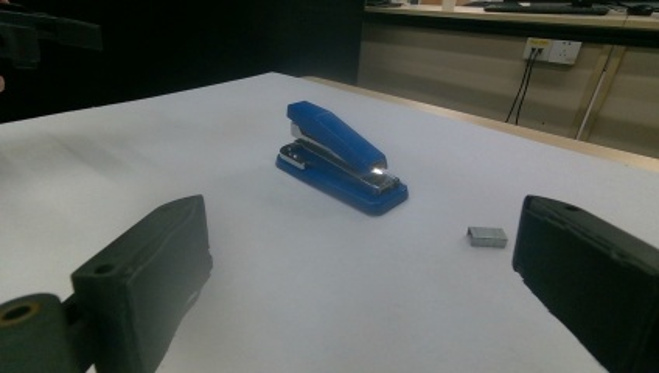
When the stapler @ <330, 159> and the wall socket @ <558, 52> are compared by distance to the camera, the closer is the stapler.
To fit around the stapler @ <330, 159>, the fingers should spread 5.6 cm.
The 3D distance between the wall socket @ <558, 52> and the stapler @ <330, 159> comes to 132.3 cm.
